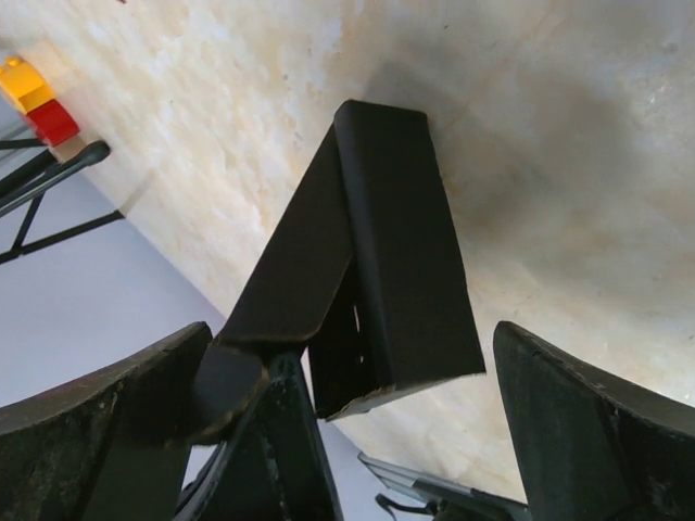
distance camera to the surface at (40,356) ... 66.0cm.
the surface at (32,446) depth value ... 6.7cm.
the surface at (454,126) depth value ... 13.6cm.
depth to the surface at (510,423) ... 12.8cm.
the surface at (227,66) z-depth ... 20.3cm.
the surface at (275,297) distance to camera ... 11.6cm.
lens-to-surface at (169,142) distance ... 32.6cm.
